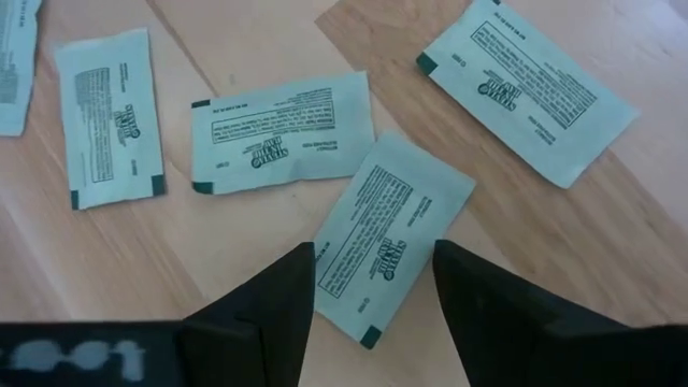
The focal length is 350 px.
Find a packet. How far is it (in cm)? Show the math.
Location: (406, 194)
Endpoints: (328, 318), (430, 155)
Apparent span = sqrt((430 - 328)^2 + (318 - 155)^2) = 192 px
Actual span ≈ 6.2 cm
Distance = focal length * actual span / apparent span = 350 * 6.2 / 192 = 11.3 cm
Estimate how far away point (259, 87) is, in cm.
12.1
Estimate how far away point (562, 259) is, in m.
0.11
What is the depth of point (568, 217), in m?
0.11
